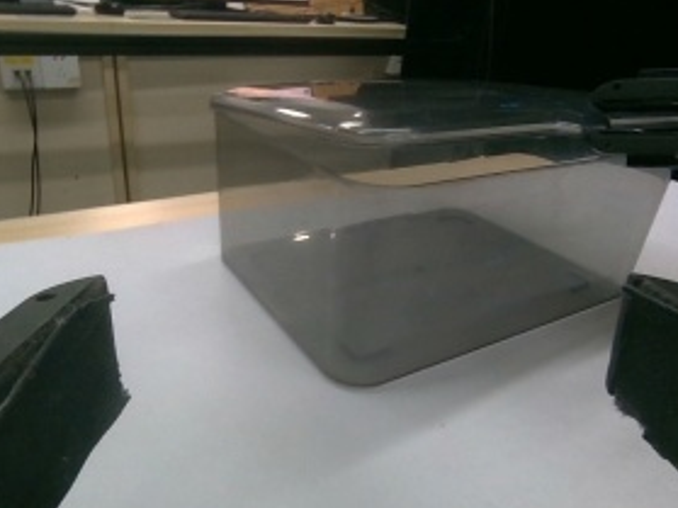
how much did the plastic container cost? can't tell from the photo
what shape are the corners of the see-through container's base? the corners of its base are rounded.
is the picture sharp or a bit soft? a bit soft and grainy
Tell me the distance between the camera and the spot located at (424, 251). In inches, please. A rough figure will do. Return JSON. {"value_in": 9}
